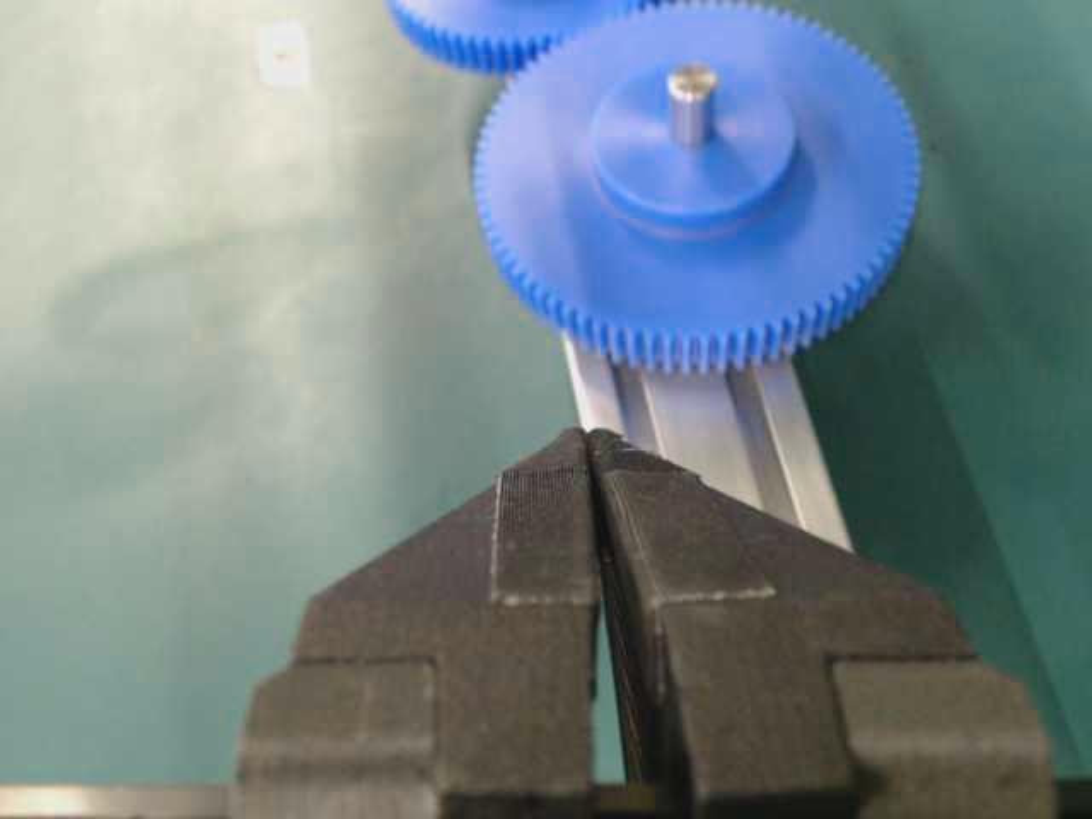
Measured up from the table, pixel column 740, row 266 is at fifty-six millimetres.
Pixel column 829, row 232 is fifty-six millimetres above the table.
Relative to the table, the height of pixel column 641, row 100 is sixty-six millimetres.
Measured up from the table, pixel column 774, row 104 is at sixty-five millimetres.
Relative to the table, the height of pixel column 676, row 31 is fifty-six millimetres.
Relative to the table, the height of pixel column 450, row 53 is forty-four millimetres.
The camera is two hundred eighty-seven millimetres above the table.
